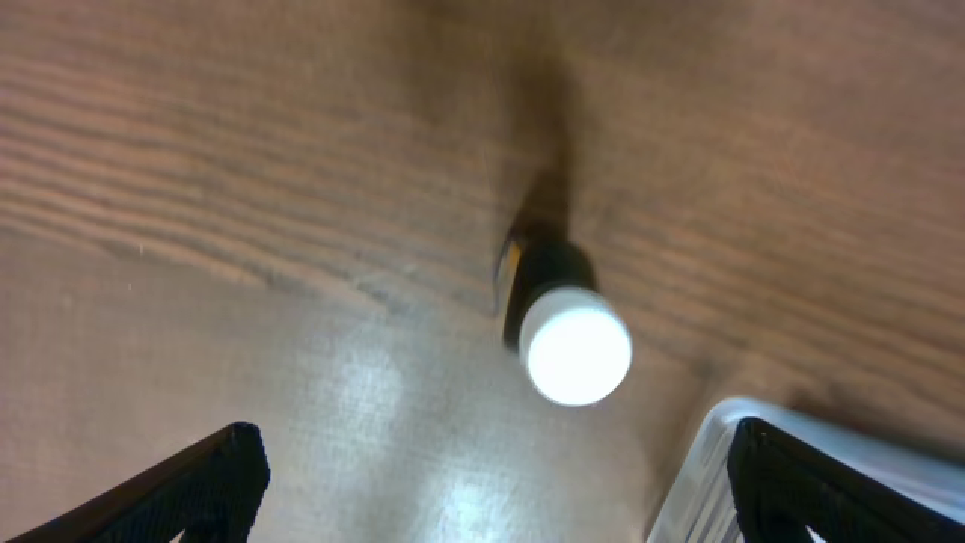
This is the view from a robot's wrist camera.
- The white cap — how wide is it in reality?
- 3.0 centimeters or so.
